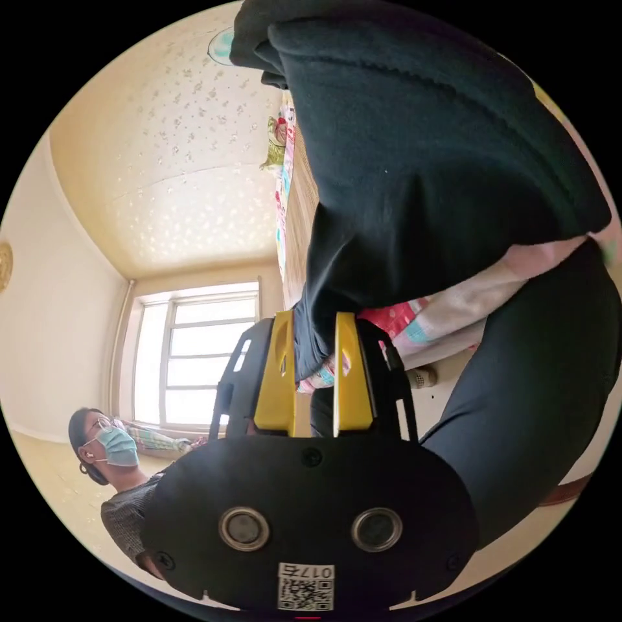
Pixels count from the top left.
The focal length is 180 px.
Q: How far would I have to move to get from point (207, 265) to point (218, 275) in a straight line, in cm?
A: roughly 27.7 cm
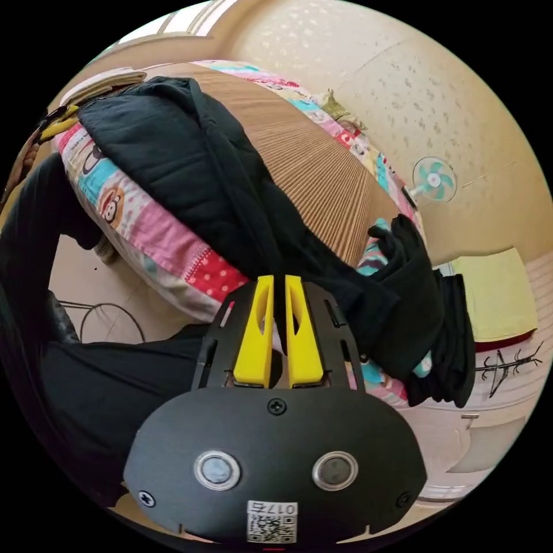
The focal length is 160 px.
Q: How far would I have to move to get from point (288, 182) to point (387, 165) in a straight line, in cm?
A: roughly 160.2 cm
